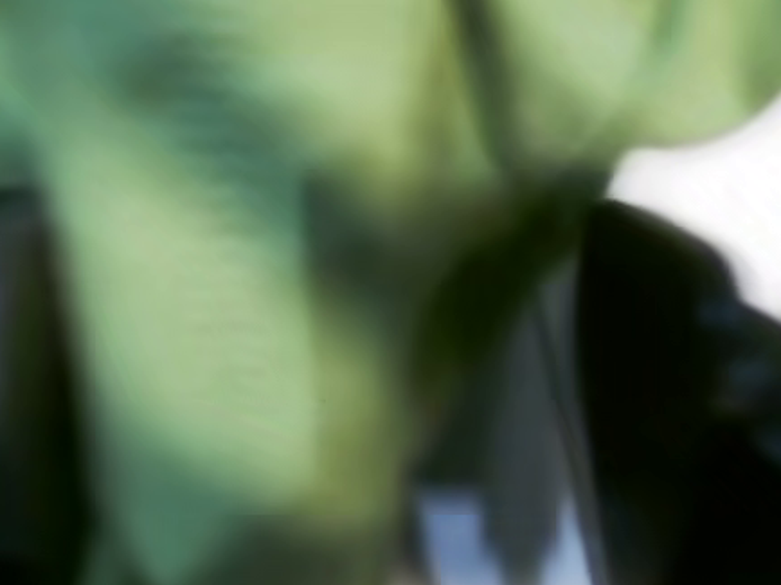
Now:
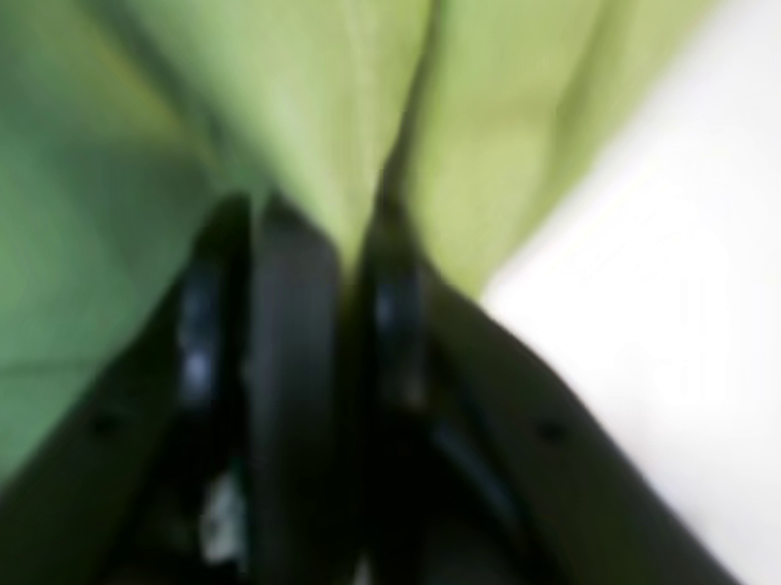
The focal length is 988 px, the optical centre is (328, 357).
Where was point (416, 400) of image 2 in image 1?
on the gripper
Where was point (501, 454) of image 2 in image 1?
on the gripper
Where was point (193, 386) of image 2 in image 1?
on the gripper
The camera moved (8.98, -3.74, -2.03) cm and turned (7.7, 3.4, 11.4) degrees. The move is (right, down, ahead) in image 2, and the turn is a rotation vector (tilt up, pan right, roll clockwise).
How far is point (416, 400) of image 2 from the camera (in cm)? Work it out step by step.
Same point in image 1: it moves with the camera, so can't triangulate
Depth by eye ≈ 8.9 cm
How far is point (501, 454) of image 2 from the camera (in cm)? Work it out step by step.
Same point in image 1: it moves with the camera, so can't triangulate
Depth by eye ≈ 7.9 cm
